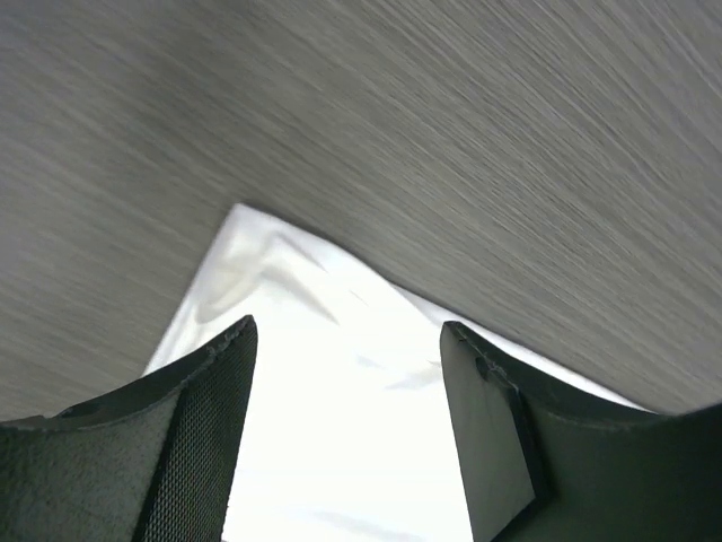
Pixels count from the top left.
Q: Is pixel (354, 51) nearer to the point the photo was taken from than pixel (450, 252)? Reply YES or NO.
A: YES.
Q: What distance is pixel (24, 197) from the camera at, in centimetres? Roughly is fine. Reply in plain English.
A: 21 cm.
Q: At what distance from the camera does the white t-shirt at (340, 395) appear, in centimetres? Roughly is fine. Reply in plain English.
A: It's roughly 28 cm from the lens.
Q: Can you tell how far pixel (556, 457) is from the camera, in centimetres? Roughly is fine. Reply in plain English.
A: Roughly 7 cm from the viewpoint.
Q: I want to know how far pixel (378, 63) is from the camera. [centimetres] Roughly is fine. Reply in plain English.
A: The depth is 24 cm.
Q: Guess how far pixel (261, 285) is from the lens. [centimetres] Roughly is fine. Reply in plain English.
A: About 25 cm from the camera.
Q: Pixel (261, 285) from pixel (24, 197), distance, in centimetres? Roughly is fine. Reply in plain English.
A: I'd say 12 cm.
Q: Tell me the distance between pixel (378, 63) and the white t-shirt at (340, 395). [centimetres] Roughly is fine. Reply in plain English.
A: Just about 19 cm.
